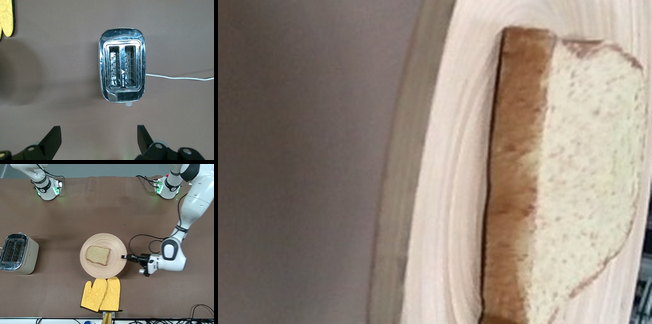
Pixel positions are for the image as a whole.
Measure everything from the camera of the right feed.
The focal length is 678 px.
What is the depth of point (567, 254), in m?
0.258
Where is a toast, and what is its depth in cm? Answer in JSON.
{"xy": [574, 174], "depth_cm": 25.4}
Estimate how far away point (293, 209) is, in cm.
35.9
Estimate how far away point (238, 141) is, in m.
0.312
